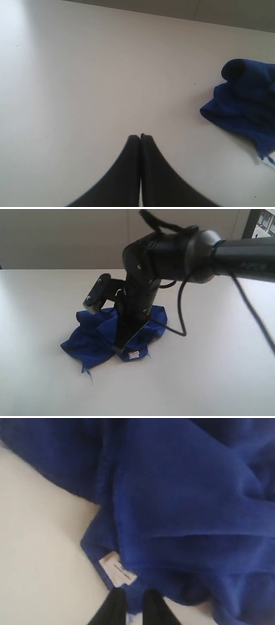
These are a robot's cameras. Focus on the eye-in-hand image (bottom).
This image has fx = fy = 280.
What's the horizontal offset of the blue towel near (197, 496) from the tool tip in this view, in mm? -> 37 mm to the right, more or less.
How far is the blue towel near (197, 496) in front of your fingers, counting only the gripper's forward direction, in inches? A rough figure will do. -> About 2 in.
